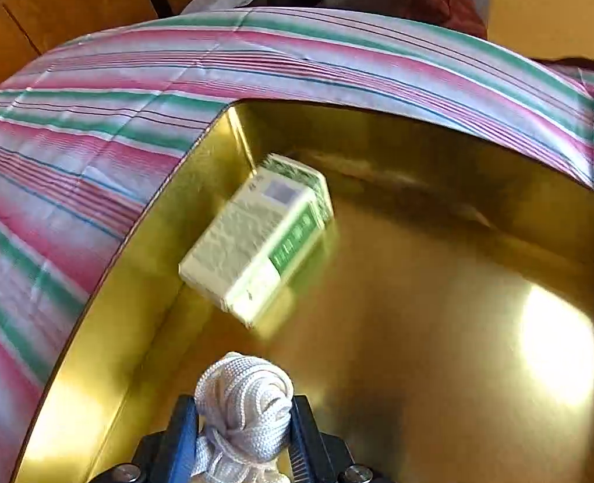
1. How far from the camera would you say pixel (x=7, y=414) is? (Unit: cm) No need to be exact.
approx. 15 centimeters
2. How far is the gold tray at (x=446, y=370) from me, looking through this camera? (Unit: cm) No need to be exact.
approx. 14 centimeters
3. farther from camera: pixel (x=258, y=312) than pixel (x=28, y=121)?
no
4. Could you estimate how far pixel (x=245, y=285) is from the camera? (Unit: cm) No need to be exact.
approx. 14 centimeters
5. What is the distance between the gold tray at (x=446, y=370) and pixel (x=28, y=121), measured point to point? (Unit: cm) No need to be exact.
approx. 50 centimeters
